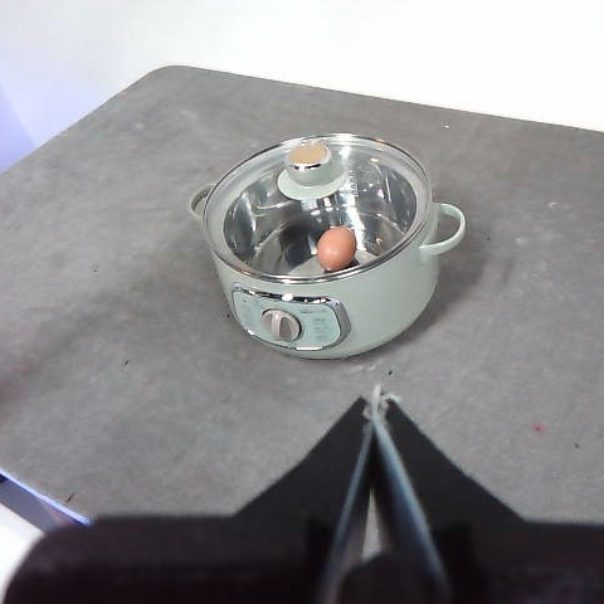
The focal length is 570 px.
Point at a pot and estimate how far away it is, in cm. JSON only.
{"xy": [264, 217], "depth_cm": 66.0}
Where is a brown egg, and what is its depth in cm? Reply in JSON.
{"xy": [337, 242], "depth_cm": 63.0}
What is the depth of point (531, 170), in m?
0.808
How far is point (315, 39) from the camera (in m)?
0.978
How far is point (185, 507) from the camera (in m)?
0.521
